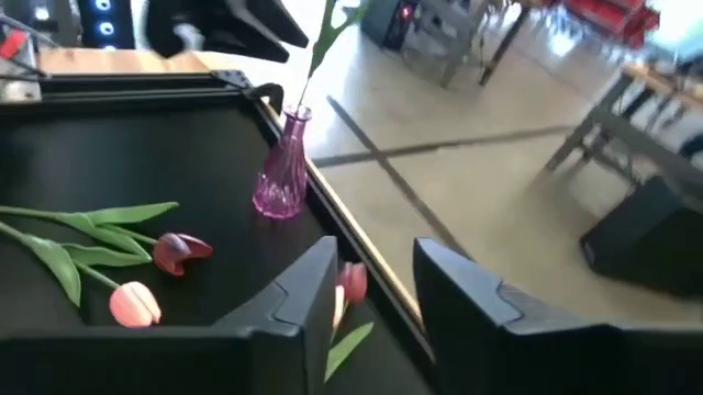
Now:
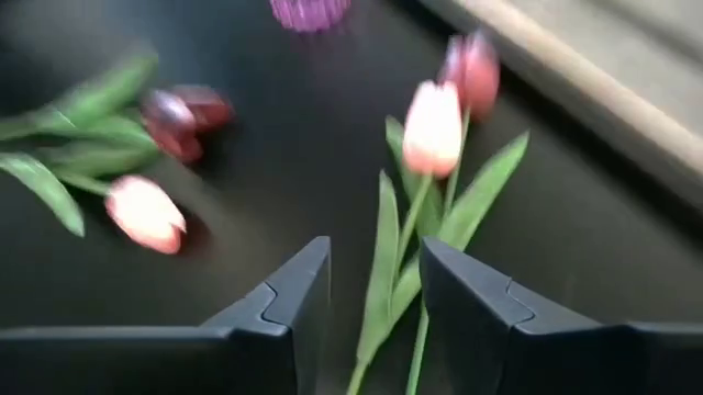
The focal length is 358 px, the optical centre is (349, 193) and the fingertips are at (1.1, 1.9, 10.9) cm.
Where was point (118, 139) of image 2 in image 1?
[126, 245]
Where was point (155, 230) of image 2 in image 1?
[139, 316]
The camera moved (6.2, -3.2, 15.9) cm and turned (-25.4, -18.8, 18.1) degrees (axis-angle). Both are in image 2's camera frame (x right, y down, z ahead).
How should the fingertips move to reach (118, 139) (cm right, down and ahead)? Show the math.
Same point in image 1: (126, 245)
Lens distortion: small
With the camera's turn undone = (126, 245) rotated by (25.4, 18.8, -18.1) degrees = (265, 130)
Shift in x = 265 − 118 = 147 px
Pixels from centre = 265 − 349 = -84 px
Depth = (focal length × move right − pixels from centre × move ahead) / shift = (358 × 6.2 − (-84) × 15.9) / 147 = (2219.6 − (-1335.6)) / 147 = 3555.2 / 147 = 24.2 cm
Right of the camera ≈ -15.8 cm
Down from the camera ≈ -3.7 cm
Offset = (right, down, depth) − fingertips = (-15.8, -3.7, 24.2) − (1.1, 1.9, 10.9) = (-16.9, -5.6, 13.3) cm
Would closing now pinch that exact spot? no
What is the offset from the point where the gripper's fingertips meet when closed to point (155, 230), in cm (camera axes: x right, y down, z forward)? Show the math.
Same point in image 1: (139, 316)
Lens distortion: small
With the camera's turn undone = (139, 316) rotated by (25.4, 18.8, -18.1) degrees = (300, 182)
Shift in x = 300 − 155 = 145 px
Pixels from centre = 300 − 349 = -49 px
Depth = (focal length × move right − pixels from centre × move ahead) / shift = (358 × 6.2 − (-49) × 15.9) / 145 = (2219.6 − (-779.1)) / 145 = 2998.7 / 145 = 20.7 cm
Right of the camera = (x − centre x) × depth / focal length = (155 − 349) × 20.7 / 358 = -11.2 cm
Down from the camera = (y − centre y) × depth / focal length = (230 − 193) × 20.7 / 358 = 2.1 cm
Offset = (right, down, depth) − fingertips = (-11.2, 2.1, 20.7) − (1.1, 1.9, 10.9) = (-12.3, 0.2, 9.8) cm
Would closing now pinch that exact spot? no
